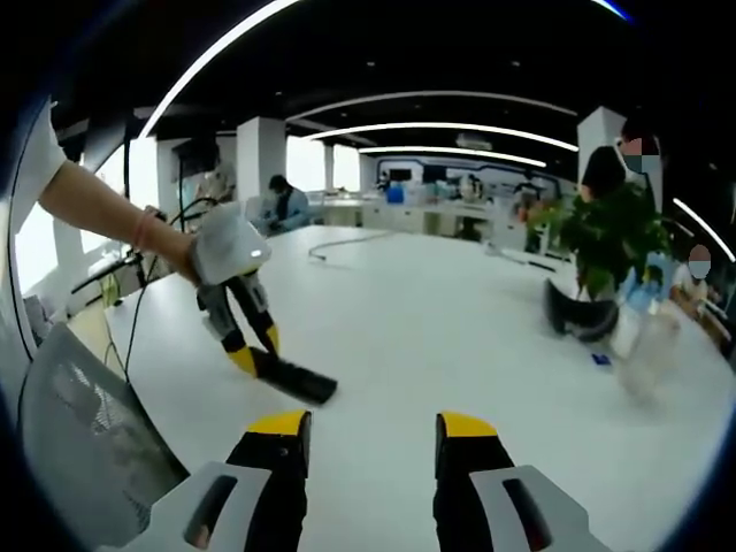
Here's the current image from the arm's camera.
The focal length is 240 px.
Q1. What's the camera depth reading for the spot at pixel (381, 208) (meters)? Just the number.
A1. 2.782

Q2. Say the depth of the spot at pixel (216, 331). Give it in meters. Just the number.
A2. 0.235

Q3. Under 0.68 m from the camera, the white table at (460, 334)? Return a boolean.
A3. True

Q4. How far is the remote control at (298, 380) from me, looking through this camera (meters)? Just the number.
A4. 0.271

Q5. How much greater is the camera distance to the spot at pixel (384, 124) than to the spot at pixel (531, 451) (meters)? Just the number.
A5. 3.893

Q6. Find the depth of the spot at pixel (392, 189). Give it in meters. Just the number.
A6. 3.294

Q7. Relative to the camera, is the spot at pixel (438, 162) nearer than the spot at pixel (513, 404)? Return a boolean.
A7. False

